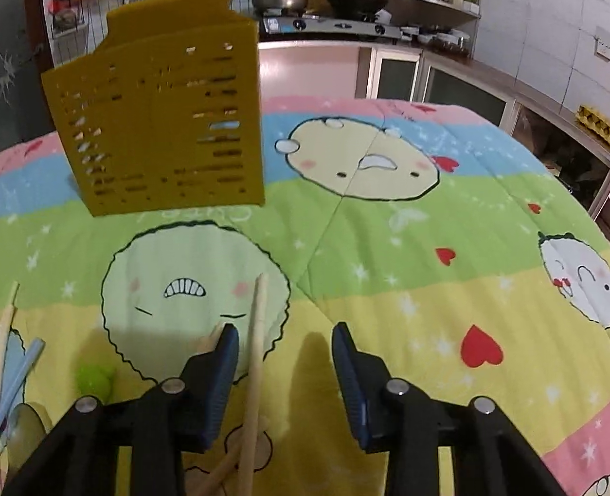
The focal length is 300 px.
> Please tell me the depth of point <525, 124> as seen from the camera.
Approximately 0.91 metres.
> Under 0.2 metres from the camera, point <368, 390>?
Yes.
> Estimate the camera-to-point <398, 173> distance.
Approximately 0.24 metres.
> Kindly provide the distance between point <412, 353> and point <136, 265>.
Approximately 0.17 metres.
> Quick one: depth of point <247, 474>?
Approximately 0.10 metres.
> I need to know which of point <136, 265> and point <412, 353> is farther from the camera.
Point <136, 265>.
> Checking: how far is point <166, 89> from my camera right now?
Approximately 0.15 metres.
